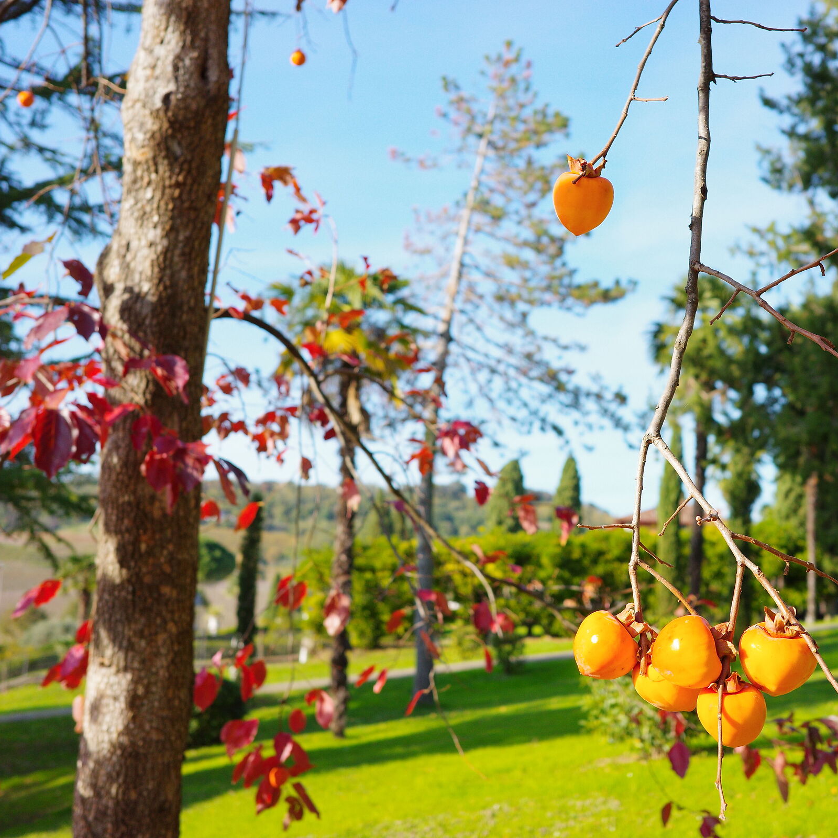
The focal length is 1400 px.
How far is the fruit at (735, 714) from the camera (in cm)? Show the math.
Opposite edges: (703, 688), (760, 732)
Actual span ≈ 7.0 cm
Span in pixels = sqrt((760 - 703)^2 + (732 - 688)^2) = 72 px
Distance from the camera = focal length * actual span / span in pixels = 1400 * 7.0 / 72 = 136.1 cm
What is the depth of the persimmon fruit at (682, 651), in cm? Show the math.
Opposite edges: (686, 615), (686, 687)
Actual span ≈ 7.2 cm
Span in pixels = 687 - 615 = 72 px
Distance from the camera = focal length * actual span / span in pixels = 1400 * 7.2 / 72 = 140.0 cm
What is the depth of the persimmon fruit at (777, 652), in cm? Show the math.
Opposite edges: (764, 609), (797, 687)
Actual span ≈ 8.3 cm
Span in pixels = sqrt((797 - 764)^2 + (687 - 609)^2) = 85 px
Distance from the camera = focal length * actual span / span in pixels = 1400 * 8.3 / 85 = 136.7 cm
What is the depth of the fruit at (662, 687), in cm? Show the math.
Opposite edges: (632, 675), (696, 706)
Actual span ≈ 7.1 cm
Span in pixels = sqrt((696 - 632)^2 + (706 - 675)^2) = 71 px
Distance from the camera = focal length * actual span / span in pixels = 1400 * 7.1 / 71 = 140.0 cm
